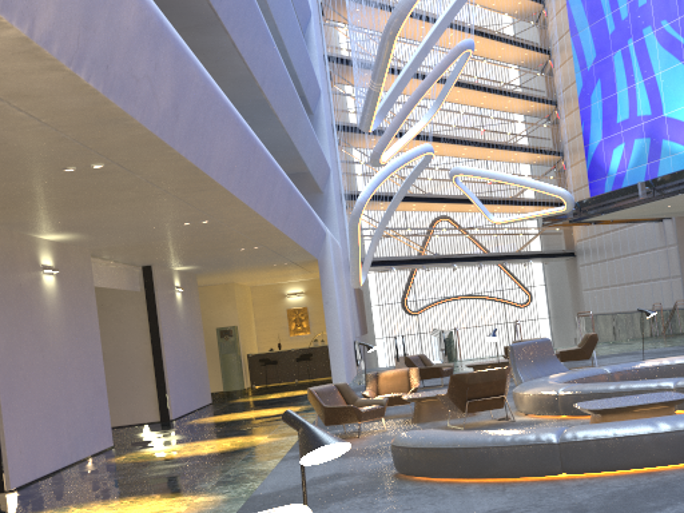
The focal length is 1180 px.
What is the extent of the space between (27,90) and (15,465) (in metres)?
8.38

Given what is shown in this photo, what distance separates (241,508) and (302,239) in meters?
15.3

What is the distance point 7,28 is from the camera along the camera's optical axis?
6850 millimetres

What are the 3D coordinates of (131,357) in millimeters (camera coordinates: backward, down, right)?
(-26180, 2217, -4590)

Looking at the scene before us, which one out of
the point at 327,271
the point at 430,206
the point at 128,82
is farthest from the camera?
the point at 430,206

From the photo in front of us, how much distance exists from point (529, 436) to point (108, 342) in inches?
678

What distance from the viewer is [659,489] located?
29.6 ft

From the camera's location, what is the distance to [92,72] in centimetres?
843

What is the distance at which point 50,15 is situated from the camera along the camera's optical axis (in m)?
7.30

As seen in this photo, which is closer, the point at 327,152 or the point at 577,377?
the point at 577,377

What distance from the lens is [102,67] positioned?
8592 millimetres

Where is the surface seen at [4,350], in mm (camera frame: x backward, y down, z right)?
(-15756, 1240, -4401)

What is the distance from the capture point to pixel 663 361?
18786 millimetres

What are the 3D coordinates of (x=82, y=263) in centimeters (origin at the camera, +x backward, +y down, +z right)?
(-2022, 13, -435)

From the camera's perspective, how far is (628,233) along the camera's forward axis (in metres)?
50.7

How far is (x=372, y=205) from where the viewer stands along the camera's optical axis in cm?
4707

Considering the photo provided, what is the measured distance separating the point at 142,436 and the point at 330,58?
81.8 feet

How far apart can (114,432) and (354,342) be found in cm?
1522

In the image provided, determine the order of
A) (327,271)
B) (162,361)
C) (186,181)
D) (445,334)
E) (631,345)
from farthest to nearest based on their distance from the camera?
(445,334) > (631,345) > (327,271) > (162,361) > (186,181)

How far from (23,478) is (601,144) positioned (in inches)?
1101

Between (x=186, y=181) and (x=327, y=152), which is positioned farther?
(x=327, y=152)

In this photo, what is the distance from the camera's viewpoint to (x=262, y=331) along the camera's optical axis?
42943 mm
